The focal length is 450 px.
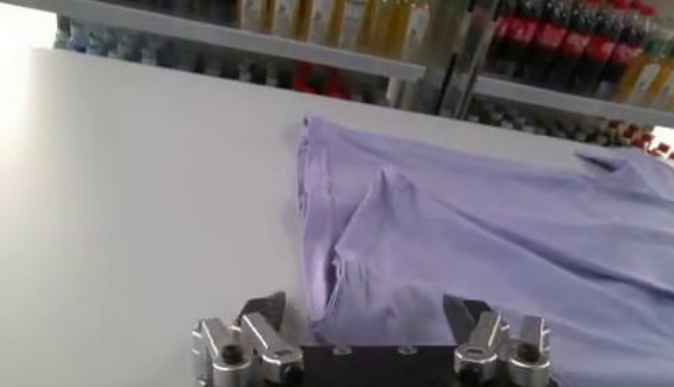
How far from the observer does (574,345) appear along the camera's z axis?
270 mm

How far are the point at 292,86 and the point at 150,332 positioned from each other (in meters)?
0.950

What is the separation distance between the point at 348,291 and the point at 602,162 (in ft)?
1.398

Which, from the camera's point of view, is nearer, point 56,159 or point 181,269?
point 181,269

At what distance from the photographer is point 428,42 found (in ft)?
3.325

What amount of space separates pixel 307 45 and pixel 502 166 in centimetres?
64.9

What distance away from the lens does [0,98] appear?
35.5 centimetres

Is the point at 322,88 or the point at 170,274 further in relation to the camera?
the point at 322,88

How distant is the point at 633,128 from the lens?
136.6cm

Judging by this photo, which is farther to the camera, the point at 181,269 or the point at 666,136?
the point at 666,136

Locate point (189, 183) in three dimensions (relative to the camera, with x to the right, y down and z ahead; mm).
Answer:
(-103, -7, 312)

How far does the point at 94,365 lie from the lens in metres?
0.185

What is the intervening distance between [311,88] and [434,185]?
75.9 cm

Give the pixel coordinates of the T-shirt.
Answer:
(527, 253)

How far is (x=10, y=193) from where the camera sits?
0.864ft

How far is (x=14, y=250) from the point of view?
0.228 meters

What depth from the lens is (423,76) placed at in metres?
1.030

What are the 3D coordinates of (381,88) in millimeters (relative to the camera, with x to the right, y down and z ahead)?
(124, -293, 1254)
